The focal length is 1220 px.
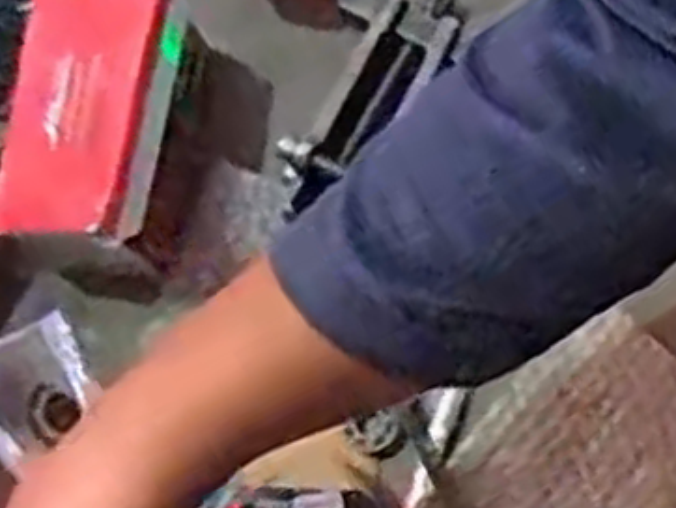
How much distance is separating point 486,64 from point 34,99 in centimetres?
27.9

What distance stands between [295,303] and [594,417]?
23.6cm

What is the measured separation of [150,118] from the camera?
578 mm

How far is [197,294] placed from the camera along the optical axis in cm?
61.5

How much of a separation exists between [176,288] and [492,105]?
0.264 meters

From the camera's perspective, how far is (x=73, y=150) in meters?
0.581

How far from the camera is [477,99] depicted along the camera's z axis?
39.2 cm

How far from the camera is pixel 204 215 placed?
616mm

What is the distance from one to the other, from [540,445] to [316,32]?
248 millimetres

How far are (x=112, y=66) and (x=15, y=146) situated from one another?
60 millimetres

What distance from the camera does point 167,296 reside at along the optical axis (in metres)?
0.610

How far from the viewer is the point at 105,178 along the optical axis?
0.570m

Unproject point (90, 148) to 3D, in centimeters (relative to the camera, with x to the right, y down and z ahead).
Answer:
(-10.9, -4.6, 57.7)

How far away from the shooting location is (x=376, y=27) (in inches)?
24.82

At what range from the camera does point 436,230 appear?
0.388 m

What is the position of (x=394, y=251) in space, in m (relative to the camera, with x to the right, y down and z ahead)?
(0.018, -0.001, 0.388)

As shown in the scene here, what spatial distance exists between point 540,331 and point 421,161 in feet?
0.238

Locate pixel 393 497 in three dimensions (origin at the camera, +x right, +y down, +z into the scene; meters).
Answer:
(0.026, 0.118, 0.586)
